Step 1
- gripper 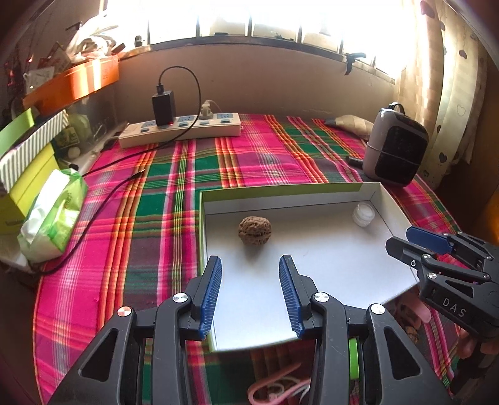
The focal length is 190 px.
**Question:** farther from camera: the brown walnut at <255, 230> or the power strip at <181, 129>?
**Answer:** the power strip

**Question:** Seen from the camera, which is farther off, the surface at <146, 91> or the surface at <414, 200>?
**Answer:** the surface at <146, 91>

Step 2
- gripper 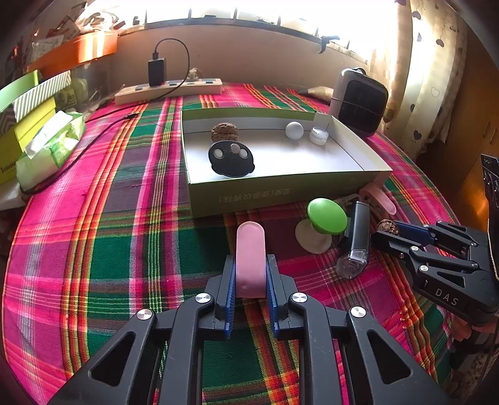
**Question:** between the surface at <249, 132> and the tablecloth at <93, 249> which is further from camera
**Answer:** the surface at <249, 132>

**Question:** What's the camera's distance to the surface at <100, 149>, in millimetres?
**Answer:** 195 millimeters

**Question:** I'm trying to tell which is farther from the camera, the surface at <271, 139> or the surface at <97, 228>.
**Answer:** the surface at <271, 139>

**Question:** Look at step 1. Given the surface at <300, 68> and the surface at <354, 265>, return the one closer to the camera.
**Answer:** the surface at <354, 265>

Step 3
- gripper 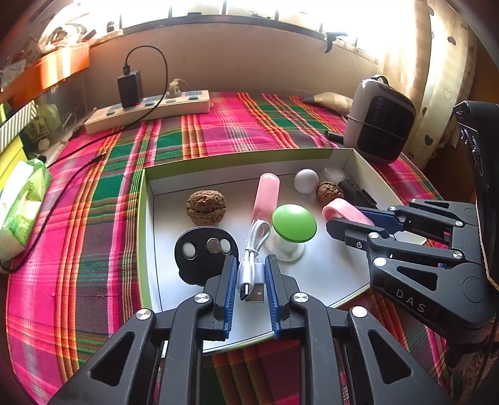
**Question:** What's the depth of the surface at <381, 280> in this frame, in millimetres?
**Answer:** 81 millimeters

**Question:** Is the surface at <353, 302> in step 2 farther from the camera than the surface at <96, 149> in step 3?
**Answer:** no

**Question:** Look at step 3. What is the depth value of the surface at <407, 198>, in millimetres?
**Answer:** 229 millimeters

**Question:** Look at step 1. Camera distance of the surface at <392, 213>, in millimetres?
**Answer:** 204 millimeters

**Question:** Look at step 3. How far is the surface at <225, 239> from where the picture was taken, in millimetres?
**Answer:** 124 millimeters

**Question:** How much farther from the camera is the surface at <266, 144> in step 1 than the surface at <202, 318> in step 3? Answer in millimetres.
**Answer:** 270 millimeters

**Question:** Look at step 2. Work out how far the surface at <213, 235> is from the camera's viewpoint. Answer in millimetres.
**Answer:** 142 millimeters

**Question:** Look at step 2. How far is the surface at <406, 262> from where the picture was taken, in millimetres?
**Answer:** 115 millimeters

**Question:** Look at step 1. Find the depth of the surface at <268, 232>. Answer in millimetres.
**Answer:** 178 millimeters

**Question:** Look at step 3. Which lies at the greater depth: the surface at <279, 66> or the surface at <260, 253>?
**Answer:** the surface at <279, 66>

